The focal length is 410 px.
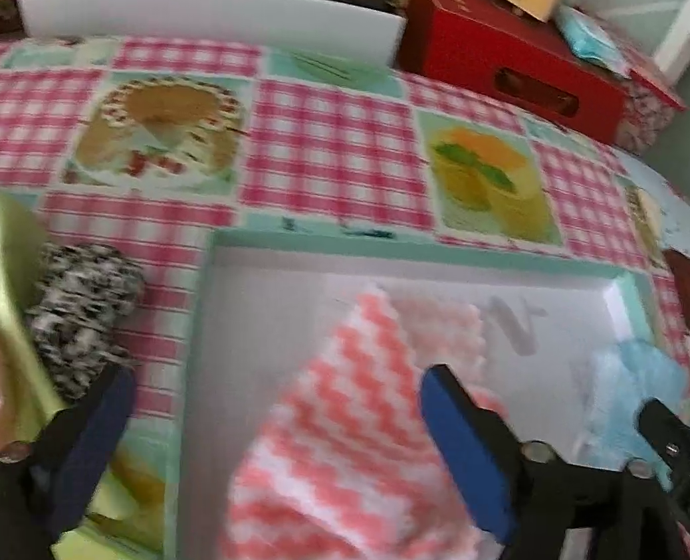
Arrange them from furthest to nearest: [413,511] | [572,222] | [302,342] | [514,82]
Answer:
[514,82] > [572,222] > [302,342] > [413,511]

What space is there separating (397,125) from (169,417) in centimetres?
25.0

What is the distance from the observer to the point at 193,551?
13.5cm

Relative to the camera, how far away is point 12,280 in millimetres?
133

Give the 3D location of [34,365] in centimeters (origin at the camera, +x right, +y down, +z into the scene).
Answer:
(-12.0, 3.6, 12.4)

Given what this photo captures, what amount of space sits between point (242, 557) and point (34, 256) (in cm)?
16.7

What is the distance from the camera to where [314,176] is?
24.9 cm

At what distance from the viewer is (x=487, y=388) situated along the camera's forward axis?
209 millimetres

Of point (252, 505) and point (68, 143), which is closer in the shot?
point (252, 505)

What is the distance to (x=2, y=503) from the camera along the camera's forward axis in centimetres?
4.4

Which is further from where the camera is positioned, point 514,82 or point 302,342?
point 514,82

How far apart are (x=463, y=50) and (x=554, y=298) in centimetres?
29.8

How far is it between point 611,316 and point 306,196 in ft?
0.802

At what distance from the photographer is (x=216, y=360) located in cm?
17.8

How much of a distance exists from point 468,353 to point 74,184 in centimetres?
25.0

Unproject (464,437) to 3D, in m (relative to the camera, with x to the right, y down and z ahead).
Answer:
(0.030, 0.037, 0.090)

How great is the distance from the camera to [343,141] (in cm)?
27.0

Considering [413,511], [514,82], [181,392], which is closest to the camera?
[413,511]

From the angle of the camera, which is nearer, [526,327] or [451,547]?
[451,547]

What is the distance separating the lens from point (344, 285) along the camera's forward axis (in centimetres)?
21.5

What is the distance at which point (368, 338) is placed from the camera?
18.6 centimetres

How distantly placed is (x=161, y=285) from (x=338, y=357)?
0.096 m

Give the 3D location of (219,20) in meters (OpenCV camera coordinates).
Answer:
(-0.109, -0.245, 0.315)
